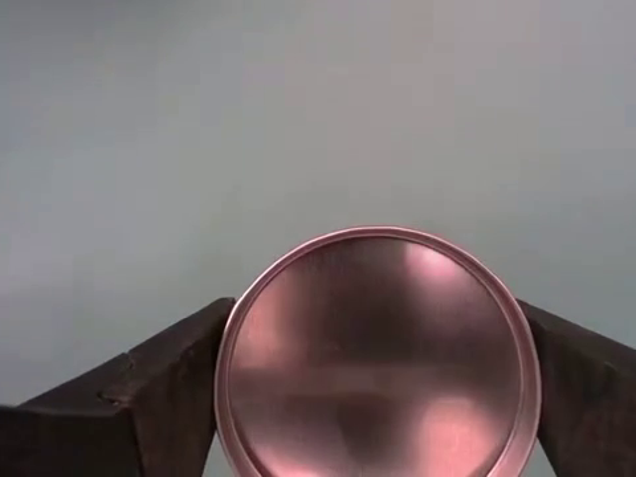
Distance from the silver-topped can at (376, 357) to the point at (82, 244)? About 0.152 meters
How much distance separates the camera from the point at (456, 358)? About 0.089 meters
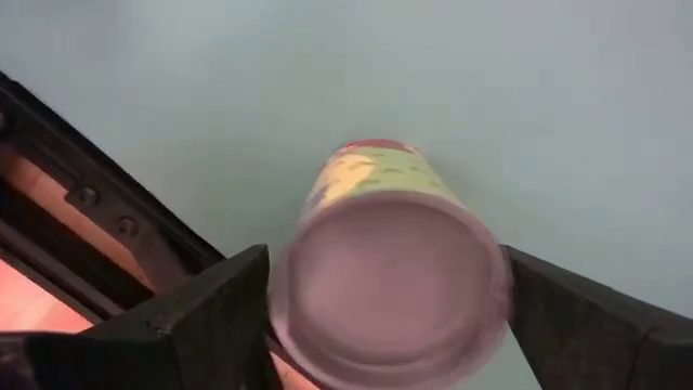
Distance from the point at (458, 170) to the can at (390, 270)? About 0.088 meters
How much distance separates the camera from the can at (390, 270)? About 0.095 meters
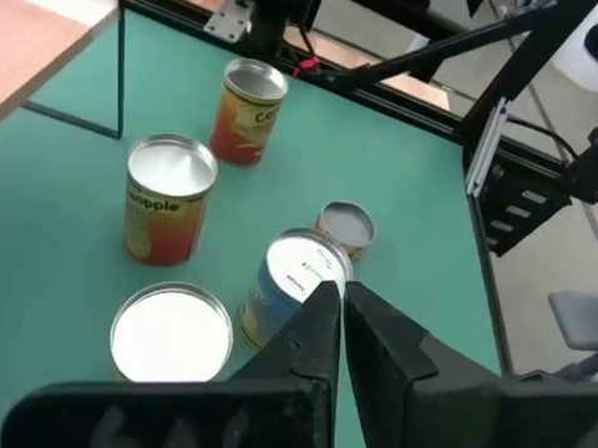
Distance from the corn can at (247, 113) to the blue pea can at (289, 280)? About 0.206 meters
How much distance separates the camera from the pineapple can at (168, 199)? About 0.292 meters
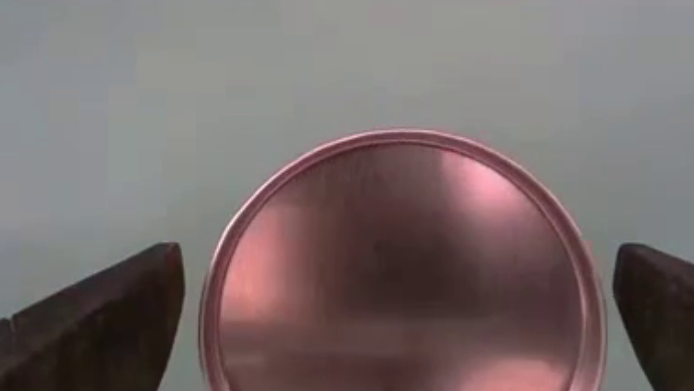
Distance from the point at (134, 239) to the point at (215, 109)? About 0.051 meters
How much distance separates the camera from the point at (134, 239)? About 0.199 meters
